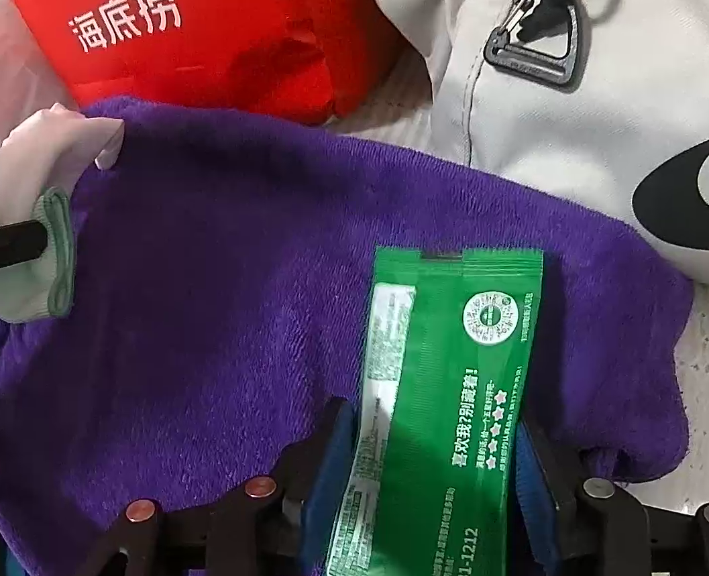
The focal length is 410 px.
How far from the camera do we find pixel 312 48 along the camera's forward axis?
0.159 m

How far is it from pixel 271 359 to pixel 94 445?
9.5 cm

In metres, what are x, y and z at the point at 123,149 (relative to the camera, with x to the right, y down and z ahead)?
(-0.141, -0.081, 0.208)

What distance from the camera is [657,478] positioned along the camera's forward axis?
8.8 centimetres

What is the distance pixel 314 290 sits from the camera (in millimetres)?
160

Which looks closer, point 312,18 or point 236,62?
point 312,18

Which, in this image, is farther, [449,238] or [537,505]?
[449,238]

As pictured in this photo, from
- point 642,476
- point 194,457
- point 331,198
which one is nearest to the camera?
point 642,476

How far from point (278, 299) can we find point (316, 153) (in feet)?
0.196

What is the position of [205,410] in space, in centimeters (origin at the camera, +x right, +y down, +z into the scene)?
(-5.8, 4.5, 14.6)

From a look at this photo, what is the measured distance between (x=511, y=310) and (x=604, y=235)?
0.051 meters

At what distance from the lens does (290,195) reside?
0.178 m

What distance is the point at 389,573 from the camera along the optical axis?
94mm

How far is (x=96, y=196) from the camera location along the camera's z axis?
0.214m

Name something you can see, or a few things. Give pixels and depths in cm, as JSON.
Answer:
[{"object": "green sachet", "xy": [441, 436], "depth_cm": 10.0}, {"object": "beige Nike bag", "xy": [689, 68], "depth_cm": 7.9}, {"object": "purple towel", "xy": [260, 317], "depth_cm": 16.0}]

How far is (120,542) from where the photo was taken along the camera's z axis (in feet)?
0.189

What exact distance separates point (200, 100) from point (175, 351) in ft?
0.425

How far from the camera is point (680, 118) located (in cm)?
8.8
